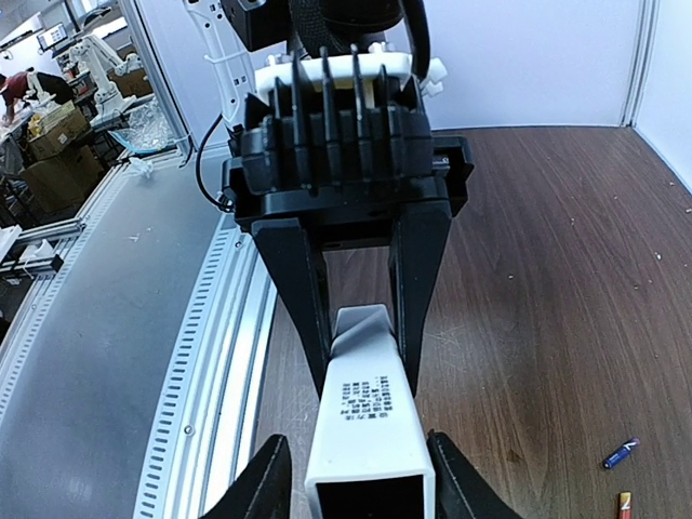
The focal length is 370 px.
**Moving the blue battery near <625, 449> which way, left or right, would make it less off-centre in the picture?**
left

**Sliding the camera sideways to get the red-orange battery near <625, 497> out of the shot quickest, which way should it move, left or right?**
left

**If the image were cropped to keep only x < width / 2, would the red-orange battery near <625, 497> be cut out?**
yes

